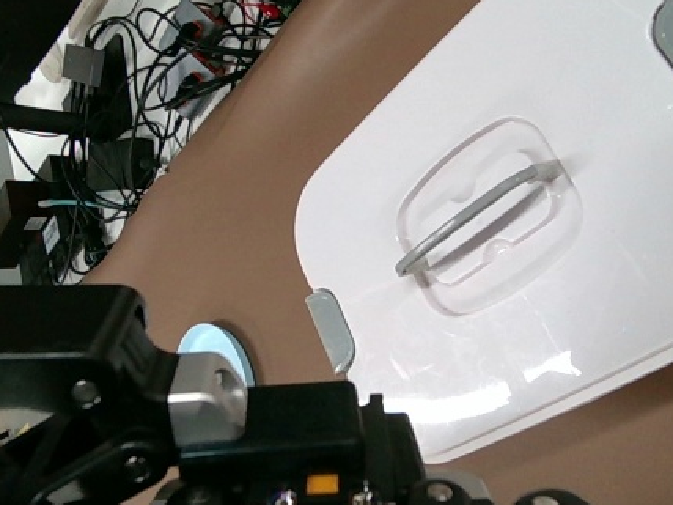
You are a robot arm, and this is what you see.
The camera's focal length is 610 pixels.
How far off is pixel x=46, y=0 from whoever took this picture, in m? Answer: Maybe 0.861 m.
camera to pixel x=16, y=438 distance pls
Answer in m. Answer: Somewhere near 0.149 m.
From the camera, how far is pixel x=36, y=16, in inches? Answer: It's about 34.8 in away.
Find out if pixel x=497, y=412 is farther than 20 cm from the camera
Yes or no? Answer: Yes.
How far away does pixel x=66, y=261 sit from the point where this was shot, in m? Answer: It's 1.149 m away.
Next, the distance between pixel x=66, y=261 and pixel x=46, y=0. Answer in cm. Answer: It comes to 47.9 cm.
